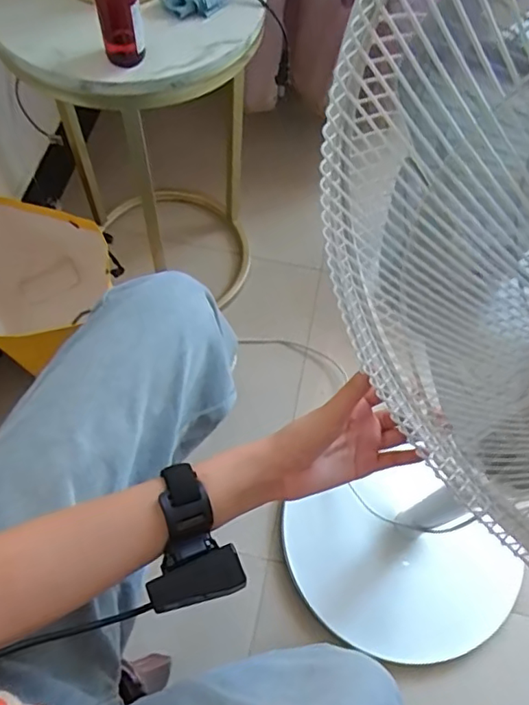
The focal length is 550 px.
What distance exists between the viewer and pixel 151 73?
0.593 metres

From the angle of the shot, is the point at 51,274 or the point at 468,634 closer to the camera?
the point at 468,634

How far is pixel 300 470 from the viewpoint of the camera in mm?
426

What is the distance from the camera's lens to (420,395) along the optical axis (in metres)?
0.409

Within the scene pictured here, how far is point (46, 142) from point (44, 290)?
26.5 cm

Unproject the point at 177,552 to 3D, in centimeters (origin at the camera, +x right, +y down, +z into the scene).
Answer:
(-6.3, 14.6, 39.7)

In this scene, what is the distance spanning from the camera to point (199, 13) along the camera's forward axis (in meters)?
0.620

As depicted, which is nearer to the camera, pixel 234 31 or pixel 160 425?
pixel 160 425

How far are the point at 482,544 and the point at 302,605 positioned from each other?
11.67 inches

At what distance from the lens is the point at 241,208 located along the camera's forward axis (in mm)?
1137

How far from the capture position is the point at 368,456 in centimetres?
45.3

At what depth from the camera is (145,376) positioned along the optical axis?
475mm

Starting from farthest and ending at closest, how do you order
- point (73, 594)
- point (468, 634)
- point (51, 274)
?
point (51, 274) > point (468, 634) > point (73, 594)

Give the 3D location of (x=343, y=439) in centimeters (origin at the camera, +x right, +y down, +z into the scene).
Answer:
(6.3, 7.1, 44.5)

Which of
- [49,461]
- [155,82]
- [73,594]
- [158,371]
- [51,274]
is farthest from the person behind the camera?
[51,274]

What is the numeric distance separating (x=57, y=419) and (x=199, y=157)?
1.047 m

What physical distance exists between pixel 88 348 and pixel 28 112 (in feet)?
2.191

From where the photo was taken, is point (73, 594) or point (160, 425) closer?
point (73, 594)

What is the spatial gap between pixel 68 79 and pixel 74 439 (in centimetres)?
39.3

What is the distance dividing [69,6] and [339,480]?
0.562 meters

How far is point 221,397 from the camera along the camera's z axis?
1.897 feet

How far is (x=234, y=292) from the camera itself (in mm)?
1094

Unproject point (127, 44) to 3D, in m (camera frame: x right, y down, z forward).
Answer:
(-0.138, -0.309, 0.565)
